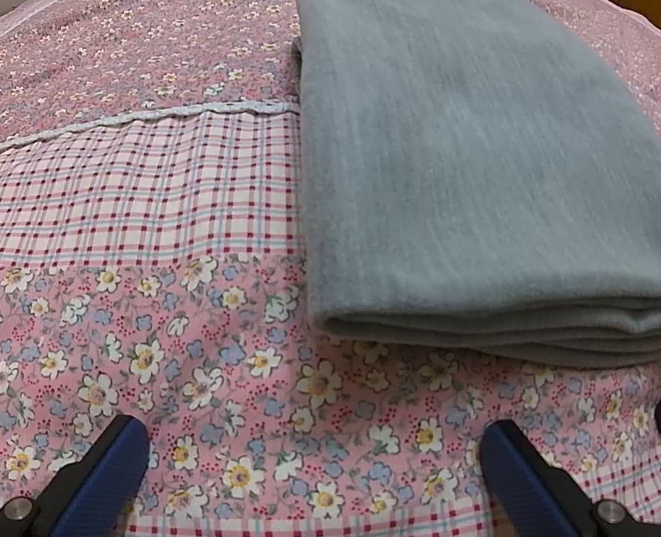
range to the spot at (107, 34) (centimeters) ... 27.6
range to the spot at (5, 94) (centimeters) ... 22.4
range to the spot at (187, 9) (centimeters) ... 29.7
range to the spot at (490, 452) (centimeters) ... 10.2
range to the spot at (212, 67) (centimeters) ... 22.4
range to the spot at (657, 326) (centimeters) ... 10.2
